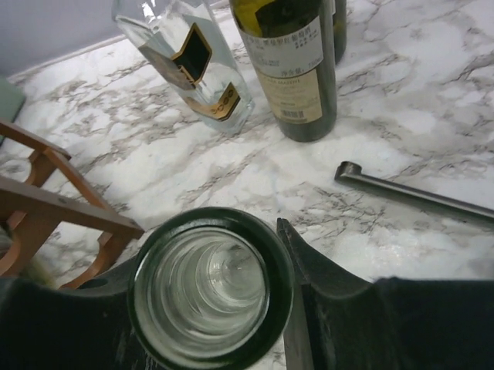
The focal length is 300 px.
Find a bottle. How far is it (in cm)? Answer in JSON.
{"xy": [177, 35], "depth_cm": 25.6}
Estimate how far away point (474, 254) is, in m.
0.29
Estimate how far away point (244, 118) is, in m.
0.40
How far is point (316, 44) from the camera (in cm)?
23.0
